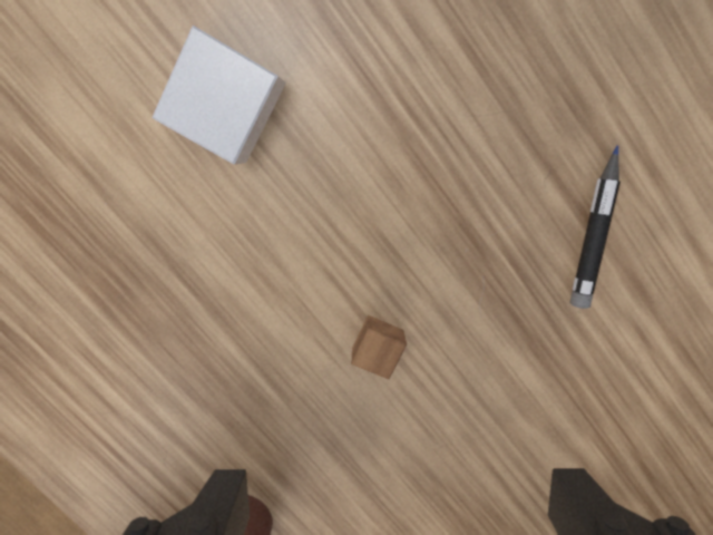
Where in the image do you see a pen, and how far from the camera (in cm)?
(596, 233), 24.6 cm

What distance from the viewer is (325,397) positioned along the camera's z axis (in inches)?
11.15

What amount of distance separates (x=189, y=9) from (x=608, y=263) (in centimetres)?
25.2

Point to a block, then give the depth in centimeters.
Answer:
(378,347), 25.1 centimeters

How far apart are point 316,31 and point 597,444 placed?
0.28 meters

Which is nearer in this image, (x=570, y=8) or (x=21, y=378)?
(x=570, y=8)

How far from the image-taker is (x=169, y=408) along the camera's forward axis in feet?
0.94

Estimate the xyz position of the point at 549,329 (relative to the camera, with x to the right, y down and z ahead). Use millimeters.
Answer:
(109, 35, 270)

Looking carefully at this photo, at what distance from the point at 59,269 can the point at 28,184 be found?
4.8 cm

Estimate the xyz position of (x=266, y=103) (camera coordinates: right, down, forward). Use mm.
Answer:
(-42, -77, 223)

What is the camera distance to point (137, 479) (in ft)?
0.98

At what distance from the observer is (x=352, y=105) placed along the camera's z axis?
0.24 metres

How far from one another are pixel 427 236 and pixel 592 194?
89 millimetres

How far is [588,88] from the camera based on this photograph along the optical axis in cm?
23.8

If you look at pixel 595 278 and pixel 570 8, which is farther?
pixel 595 278

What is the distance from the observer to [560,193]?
25.1 centimetres

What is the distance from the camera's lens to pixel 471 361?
0.906ft

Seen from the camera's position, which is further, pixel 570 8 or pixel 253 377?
pixel 253 377

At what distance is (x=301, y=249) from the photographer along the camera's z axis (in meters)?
0.26
